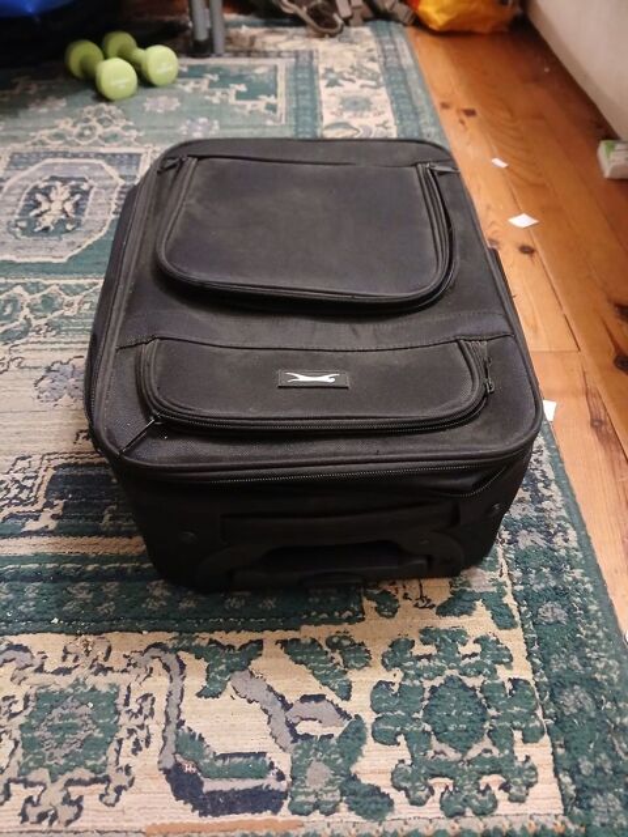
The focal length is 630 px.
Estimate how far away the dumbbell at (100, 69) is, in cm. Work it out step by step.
Edge pixels: (67, 48), (135, 93)
True size ~ 18.1 cm
Size in pixels = sqrt((135 - 67)**2 + (93 - 48)**2) = 82 px
Distance = focal length * true size / size in pixels = 630 * 18.1 / 82 = 139.1 cm
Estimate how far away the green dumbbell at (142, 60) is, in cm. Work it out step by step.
Edge pixels: (106, 35), (177, 76)
True size ~ 19.0 cm
Size in pixels = sqrt((177 - 106)**2 + (76 - 35)**2) = 82 px
Distance = focal length * true size / size in pixels = 630 * 19.0 / 82 = 146.0 cm
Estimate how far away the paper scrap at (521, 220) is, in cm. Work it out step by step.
Edge pixels: (508, 220), (537, 220)
True size ~ 5.0 cm
Size in pixels = 537 - 508 = 29 px
Distance = focal length * true size / size in pixels = 630 * 5.0 / 29 = 108.6 cm
